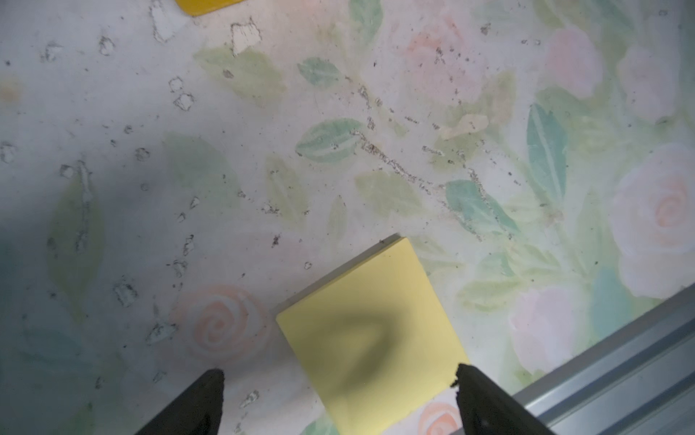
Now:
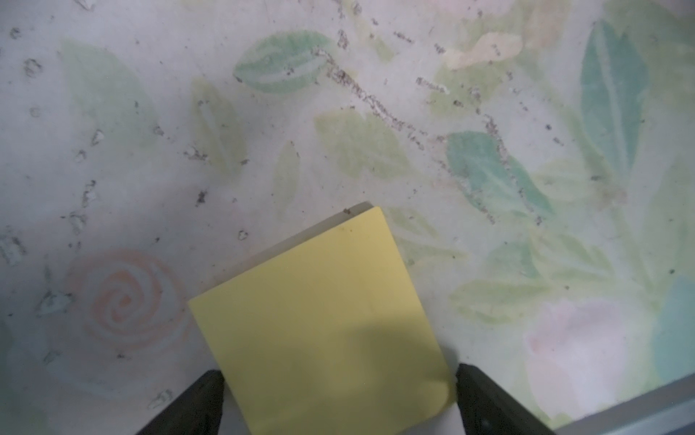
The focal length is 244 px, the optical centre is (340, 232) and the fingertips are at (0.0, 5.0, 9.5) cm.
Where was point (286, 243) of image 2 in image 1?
[340, 269]
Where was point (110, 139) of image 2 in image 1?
[204, 203]
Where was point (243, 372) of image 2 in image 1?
[317, 366]
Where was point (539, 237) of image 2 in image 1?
[511, 247]
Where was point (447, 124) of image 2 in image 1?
[445, 176]
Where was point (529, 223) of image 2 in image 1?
[504, 239]
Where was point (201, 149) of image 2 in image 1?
[274, 205]
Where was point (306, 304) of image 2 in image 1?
[361, 311]
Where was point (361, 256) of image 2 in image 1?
[396, 273]
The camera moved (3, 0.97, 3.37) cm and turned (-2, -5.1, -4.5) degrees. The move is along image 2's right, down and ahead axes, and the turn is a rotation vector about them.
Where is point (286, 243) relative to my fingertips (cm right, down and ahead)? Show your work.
In image 1: (340, 269)
Lens distortion: small
Without the rotation = (340, 269) rotated by (2, 5.1, 4.5) degrees = (359, 261)
Shift in x = 359 - 286 = 73 px
Pixels from centre = 359 - 340 = 19 px
Depth = (focal length * move right - pixels from centre * move ahead) / shift = (244 * 3 - 19 * 3.37) / 73 = (732 - 64.03) / 73 = 667.97 / 73 = 9.2 cm
Right of the camera = (x - centre x) * depth / focal length = (286 - 340) * 9.2 / 244 = -2.0 cm
Down from the camera = (y - centre y) * depth / focal length = (243 - 232) * 9.2 / 244 = 0.4 cm
From the fingertips = (right, down, depth) - fingertips = (-2.0, 0.4, 9.2) - (0.0, 5.0, 9.5) = (-2.0, -4.6, -0.3) cm
Would closing now pinch that exact spot? no
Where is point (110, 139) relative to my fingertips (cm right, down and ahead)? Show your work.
In image 1: (204, 203)
Lens distortion: small
Without the rotation = (204, 203) rotated by (2, 5.1, 4.5) degrees = (233, 186)
Shift in x = 233 - 110 = 123 px
Pixels from centre = 233 - 340 = -107 px
Depth = (focal length * move right - pixels from centre * move ahead) / shift = (244 * 3 - (-107) * 3.37) / 123 = (732 - (-360.59)) / 123 = 1092.59 / 123 = 8.9 cm
Right of the camera: about -8.3 cm
Down from the camera: about -3.2 cm
From the fingertips = (right, down, depth) - fingertips = (-8.3, -3.2, 8.9) - (0.0, 5.0, 9.5) = (-8.3, -8.2, -0.6) cm
Would closing now pinch that exact spot? no
